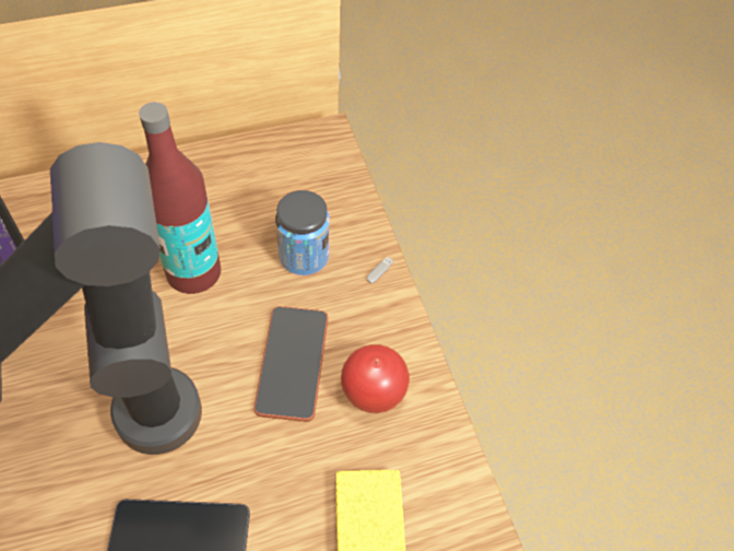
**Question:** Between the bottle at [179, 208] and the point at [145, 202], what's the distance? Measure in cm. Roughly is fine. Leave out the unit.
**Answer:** 29

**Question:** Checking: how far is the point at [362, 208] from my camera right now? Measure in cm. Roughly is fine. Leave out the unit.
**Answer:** 114

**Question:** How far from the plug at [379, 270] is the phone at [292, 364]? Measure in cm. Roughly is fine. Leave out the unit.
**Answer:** 19

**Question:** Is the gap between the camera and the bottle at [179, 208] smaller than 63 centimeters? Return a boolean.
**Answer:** False

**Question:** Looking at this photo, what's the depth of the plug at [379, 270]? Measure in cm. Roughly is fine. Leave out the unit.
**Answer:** 108

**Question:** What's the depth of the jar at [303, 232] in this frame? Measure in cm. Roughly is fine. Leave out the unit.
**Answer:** 99

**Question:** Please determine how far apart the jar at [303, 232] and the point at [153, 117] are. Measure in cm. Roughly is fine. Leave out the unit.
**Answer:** 25

